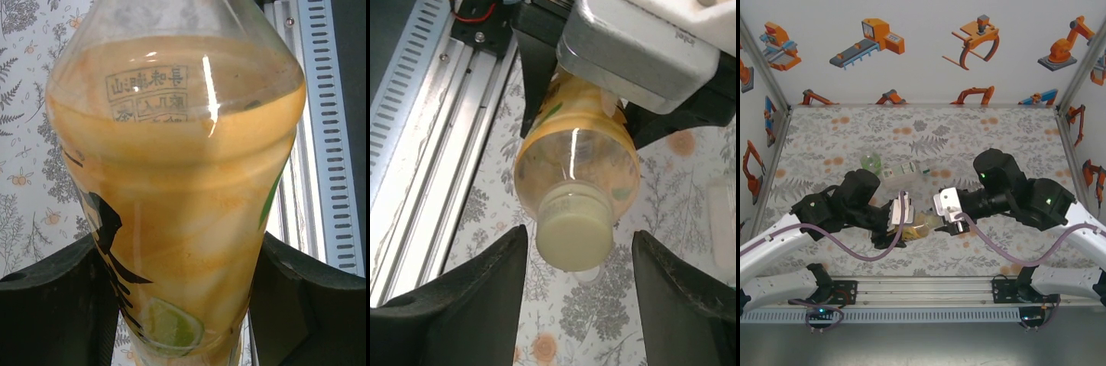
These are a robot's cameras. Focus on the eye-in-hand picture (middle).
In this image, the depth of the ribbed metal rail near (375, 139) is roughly 16.9 inches.
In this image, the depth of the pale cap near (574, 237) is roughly 5.3 inches.
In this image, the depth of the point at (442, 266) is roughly 16.5 inches.
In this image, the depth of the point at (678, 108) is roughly 6.7 inches.
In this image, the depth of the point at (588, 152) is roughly 6.2 inches.
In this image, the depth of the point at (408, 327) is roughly 2.0 inches.
